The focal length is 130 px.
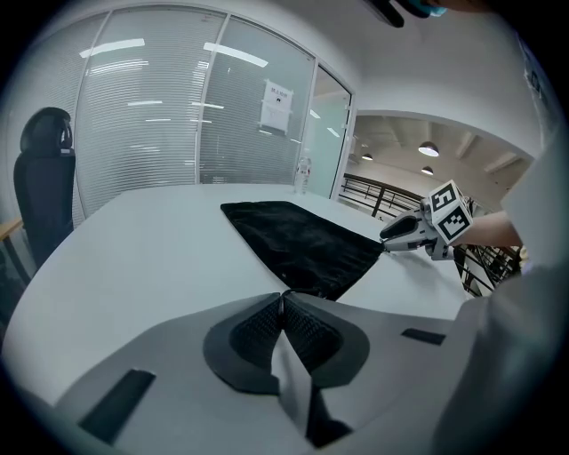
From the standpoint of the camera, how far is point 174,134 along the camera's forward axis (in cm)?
72.2

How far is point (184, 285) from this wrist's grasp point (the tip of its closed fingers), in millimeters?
117

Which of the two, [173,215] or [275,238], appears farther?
[173,215]

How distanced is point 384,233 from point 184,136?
4.338ft

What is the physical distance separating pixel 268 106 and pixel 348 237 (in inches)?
55.99

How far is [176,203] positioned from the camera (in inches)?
13.21

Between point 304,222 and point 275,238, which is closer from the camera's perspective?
point 275,238

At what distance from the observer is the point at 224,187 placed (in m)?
0.605

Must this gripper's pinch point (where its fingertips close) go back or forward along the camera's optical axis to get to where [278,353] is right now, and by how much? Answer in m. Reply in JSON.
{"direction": "back", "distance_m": 0.024}

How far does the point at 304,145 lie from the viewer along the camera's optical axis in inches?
57.39

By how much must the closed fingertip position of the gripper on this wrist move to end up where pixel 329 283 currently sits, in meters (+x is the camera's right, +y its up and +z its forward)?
(0.050, -0.013, 0.043)

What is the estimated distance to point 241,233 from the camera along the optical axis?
0.238 m

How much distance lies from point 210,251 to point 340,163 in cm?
237.7

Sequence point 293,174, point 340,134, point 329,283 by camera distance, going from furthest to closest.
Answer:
1. point 340,134
2. point 293,174
3. point 329,283

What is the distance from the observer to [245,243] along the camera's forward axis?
0.717 feet

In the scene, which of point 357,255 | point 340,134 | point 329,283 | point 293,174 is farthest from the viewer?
point 340,134

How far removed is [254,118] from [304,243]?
4.353ft

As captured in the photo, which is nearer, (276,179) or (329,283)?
(329,283)

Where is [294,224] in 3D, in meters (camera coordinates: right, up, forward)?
(0.029, 0.011, 0.305)

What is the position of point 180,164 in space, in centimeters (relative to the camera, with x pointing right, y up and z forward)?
(-79.8, 50.8, 85.5)

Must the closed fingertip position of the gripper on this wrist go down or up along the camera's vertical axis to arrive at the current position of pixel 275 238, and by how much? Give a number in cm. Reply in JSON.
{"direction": "up", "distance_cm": 3.6}

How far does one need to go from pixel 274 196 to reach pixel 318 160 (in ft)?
5.366

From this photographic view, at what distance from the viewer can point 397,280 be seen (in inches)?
7.11

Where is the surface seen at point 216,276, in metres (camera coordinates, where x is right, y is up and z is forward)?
(-0.078, -0.057, 0.146)

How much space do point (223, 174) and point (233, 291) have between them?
47.83 inches

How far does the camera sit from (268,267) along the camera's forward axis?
0.174 m

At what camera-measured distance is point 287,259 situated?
183mm
